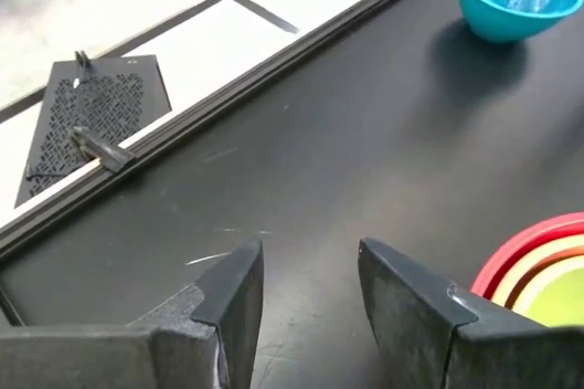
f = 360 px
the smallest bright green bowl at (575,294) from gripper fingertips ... 8 inches
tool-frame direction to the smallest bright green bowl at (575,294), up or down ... down
